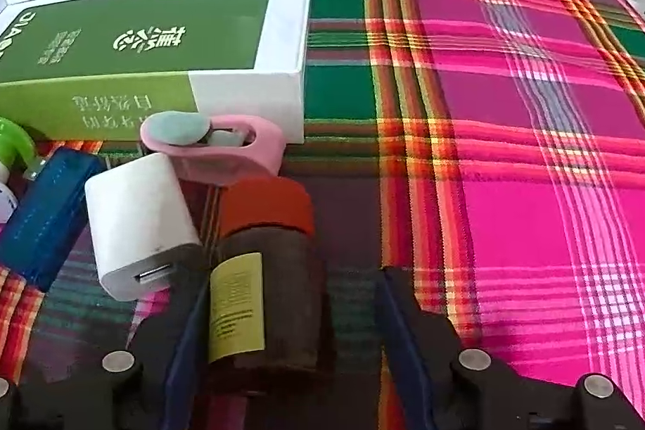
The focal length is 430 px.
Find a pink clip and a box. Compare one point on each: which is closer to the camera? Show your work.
Pink clip: pixel (202, 162), depth ≈ 14.0 cm
Box: pixel (73, 44), depth ≈ 21.6 cm
Comparison: 14.0 < 21.6
Closer: pink clip
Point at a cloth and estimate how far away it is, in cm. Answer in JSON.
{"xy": [506, 139], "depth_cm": 16.0}
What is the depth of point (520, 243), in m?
0.131
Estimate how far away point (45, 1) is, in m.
0.258
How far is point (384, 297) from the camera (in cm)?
10.3
